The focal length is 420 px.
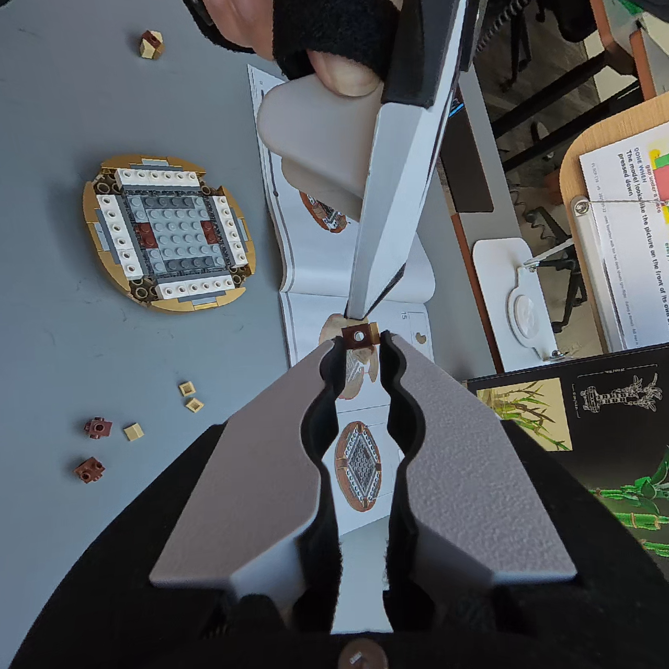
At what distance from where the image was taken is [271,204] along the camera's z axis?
0.351m

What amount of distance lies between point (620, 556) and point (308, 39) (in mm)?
147

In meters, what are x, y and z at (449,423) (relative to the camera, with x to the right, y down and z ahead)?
(0.026, 0.021, 0.091)

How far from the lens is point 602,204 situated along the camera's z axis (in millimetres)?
410

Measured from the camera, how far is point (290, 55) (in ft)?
0.458

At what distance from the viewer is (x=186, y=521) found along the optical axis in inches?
2.82

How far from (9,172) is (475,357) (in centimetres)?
43.2

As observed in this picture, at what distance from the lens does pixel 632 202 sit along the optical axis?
0.390 meters

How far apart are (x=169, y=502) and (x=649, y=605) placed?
0.078 metres

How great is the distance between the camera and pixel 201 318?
297mm

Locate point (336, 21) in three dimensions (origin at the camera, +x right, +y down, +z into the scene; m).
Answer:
(0.002, -0.086, 0.128)

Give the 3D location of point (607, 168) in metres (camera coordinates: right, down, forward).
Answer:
(0.269, -0.159, 0.408)

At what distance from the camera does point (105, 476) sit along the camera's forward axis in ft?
0.790

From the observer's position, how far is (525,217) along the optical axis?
7.322 feet

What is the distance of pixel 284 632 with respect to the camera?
0.054 m
